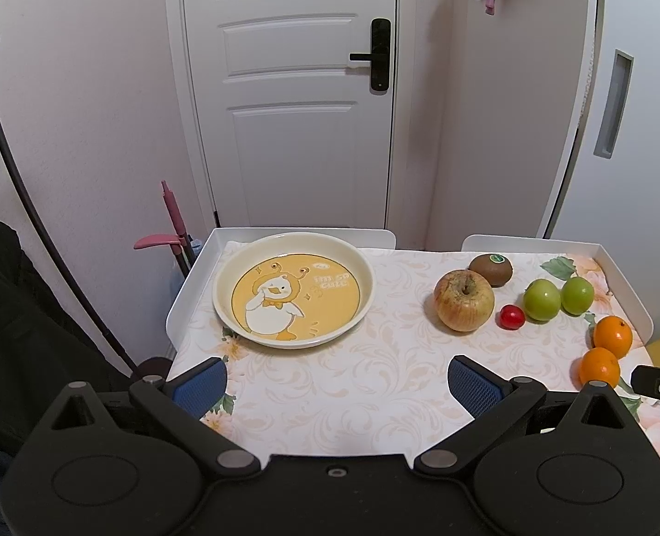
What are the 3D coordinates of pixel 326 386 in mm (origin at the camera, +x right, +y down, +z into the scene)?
(-4, 121, 338)

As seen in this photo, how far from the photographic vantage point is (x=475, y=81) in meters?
0.793

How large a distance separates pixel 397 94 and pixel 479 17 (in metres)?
0.470

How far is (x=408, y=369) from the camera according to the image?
13.82 inches

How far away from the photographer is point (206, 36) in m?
0.996

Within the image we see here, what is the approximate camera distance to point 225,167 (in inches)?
53.10

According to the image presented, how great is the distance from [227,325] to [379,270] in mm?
222

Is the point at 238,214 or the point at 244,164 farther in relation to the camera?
the point at 238,214

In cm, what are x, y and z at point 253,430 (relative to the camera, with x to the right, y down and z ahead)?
(-7.5, 15.5, 29.9)

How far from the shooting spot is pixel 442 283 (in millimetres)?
378

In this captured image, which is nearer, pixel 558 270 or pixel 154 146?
pixel 558 270

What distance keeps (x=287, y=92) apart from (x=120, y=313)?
943 millimetres

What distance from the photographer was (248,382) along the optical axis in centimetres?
34.2

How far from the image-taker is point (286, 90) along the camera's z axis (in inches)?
44.95

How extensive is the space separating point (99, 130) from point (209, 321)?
0.736 metres

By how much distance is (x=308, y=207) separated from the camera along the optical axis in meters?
1.462

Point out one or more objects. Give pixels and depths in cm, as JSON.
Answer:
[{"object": "kiwi", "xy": [490, 269], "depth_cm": 43.2}, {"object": "white door", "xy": [291, 100], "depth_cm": 116.4}, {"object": "apple", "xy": [463, 300], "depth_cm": 35.5}]

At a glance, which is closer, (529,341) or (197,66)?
(529,341)
